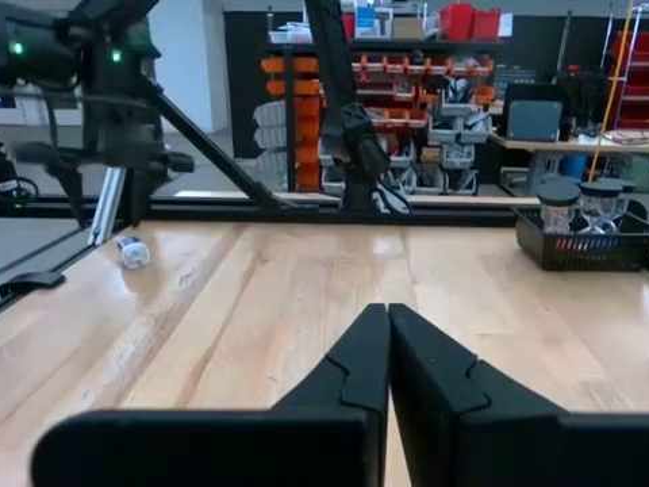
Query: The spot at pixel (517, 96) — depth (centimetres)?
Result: 204.8 centimetres.
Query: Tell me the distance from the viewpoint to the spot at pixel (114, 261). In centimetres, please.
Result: 56.4 centimetres.
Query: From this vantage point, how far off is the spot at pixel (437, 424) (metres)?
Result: 0.064 metres.
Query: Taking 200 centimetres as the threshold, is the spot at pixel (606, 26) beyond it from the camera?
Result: Yes.
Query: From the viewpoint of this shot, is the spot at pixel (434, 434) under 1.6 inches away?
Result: No.
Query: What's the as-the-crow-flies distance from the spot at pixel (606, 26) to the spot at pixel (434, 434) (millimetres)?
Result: 5503 millimetres.
